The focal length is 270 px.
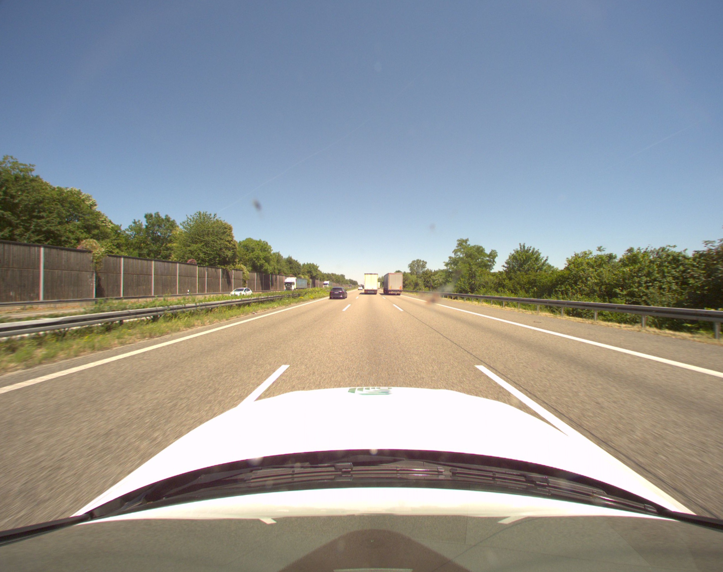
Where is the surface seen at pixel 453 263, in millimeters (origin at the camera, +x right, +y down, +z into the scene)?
(13715, -3235, 42636)

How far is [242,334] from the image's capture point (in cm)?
890

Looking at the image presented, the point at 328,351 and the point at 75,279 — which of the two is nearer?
the point at 328,351

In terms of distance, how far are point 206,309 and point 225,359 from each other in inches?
361

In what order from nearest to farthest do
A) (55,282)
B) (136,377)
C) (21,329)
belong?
(136,377)
(21,329)
(55,282)

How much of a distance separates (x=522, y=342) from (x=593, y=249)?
60.3 feet

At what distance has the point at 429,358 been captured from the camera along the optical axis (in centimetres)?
571

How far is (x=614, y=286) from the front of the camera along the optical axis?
15490 millimetres

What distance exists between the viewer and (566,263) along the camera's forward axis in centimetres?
2041

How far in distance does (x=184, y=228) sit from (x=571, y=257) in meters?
53.0

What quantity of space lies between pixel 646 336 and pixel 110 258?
142 ft

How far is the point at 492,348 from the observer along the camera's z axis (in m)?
6.57

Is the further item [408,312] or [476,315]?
[408,312]

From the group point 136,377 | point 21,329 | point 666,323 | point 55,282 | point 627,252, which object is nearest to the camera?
point 136,377

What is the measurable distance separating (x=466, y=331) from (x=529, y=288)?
18078 millimetres

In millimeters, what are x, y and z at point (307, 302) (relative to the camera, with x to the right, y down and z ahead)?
(-5820, 1748, 26703)

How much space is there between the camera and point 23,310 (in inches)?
860

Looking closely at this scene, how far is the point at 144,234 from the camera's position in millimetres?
64141

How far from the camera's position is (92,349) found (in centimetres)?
665

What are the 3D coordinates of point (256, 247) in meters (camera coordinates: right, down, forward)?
(-27.77, -9.26, 68.15)

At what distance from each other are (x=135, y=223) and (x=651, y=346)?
8694 centimetres

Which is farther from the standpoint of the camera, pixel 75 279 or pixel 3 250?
pixel 75 279

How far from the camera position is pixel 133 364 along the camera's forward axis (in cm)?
555
